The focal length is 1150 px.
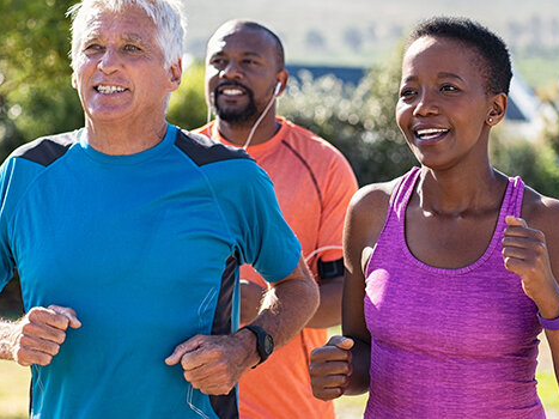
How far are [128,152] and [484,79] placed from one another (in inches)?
37.2

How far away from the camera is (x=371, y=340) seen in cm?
309

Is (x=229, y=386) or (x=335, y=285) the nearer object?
(x=229, y=386)

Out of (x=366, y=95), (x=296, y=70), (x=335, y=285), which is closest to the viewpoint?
(x=335, y=285)

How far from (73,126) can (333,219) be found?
14.7 m

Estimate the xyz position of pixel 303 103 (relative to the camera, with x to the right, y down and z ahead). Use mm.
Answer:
(431, -1904, 20623)

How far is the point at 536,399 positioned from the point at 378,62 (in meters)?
21.2

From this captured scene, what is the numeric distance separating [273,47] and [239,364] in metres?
1.97

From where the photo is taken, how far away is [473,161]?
291 cm

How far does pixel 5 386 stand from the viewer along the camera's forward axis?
41.3 feet

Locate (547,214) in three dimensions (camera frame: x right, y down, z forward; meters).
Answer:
(0.66, 0.01, 2.80)

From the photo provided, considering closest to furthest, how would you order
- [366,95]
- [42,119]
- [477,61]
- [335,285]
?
[477,61] < [335,285] < [42,119] < [366,95]

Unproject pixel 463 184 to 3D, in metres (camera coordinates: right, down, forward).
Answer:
(0.48, -0.06, 2.93)

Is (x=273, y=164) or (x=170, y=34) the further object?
(x=273, y=164)

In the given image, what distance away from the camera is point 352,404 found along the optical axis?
11205mm

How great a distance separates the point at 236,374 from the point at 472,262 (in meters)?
0.65

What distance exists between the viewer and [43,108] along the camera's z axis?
18.7 meters

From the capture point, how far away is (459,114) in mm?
2791

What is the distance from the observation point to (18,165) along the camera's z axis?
10.0 feet

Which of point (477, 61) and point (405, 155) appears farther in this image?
point (405, 155)

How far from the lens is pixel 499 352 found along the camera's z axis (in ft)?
9.04

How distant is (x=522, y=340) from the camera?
276 cm

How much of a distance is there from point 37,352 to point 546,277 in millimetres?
1188
